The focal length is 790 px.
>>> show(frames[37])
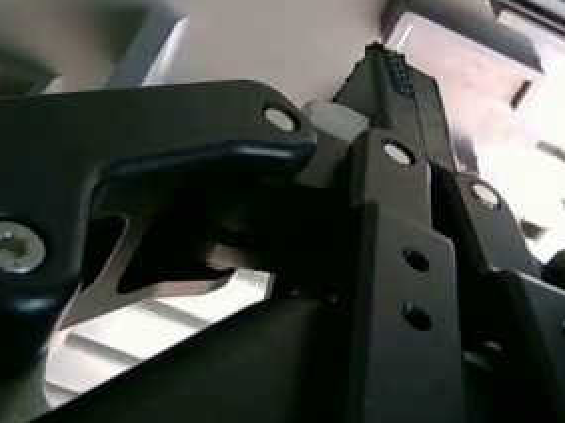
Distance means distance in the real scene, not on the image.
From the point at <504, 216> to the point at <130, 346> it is 11.8 inches.
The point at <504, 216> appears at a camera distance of 4.9 inches.
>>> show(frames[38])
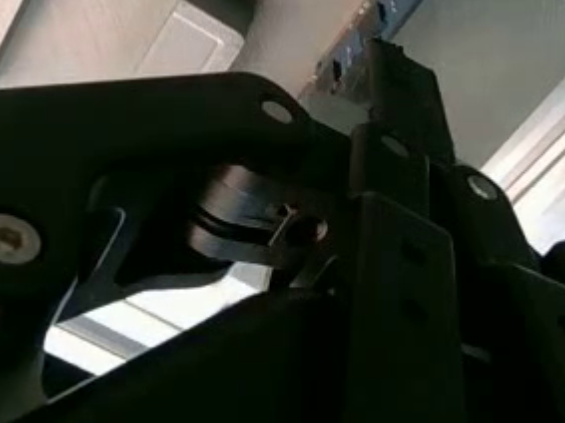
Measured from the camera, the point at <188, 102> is 4.4 inches away.
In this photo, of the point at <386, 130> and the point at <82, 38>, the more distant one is the point at <82, 38>.
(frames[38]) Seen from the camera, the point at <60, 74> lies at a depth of 7.9 inches.
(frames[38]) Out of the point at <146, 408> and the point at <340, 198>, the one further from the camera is the point at <340, 198>.
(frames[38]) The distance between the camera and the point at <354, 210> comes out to 4.0 inches.
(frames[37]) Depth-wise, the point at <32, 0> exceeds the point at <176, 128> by 7.2 inches.
